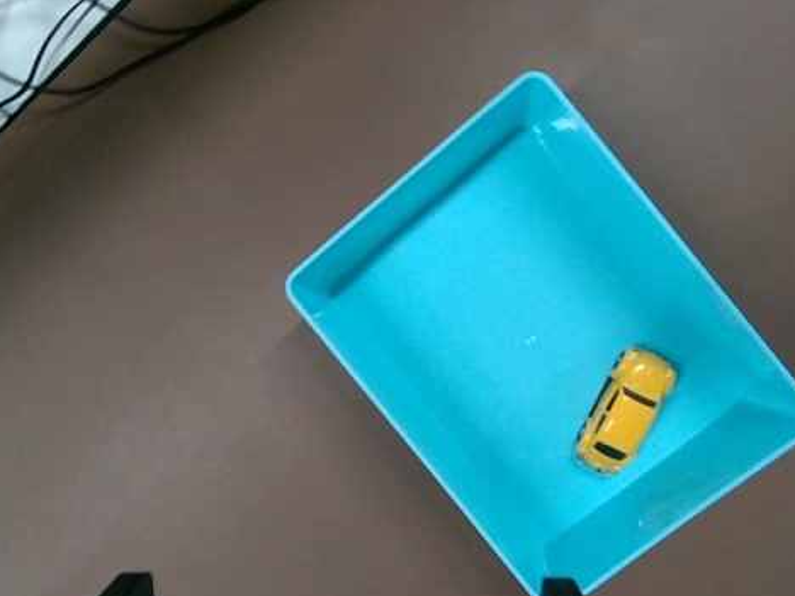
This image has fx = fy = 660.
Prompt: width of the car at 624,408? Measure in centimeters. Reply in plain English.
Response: In reality, the car at 624,408 is 4.5 cm wide.

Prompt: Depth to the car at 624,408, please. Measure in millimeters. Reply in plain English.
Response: Relative to the camera, the car at 624,408 sits at a depth of 530 mm.

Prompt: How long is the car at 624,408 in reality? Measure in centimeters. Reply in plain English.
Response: A ruler laid along the car at 624,408 would read about 10.8 cm.

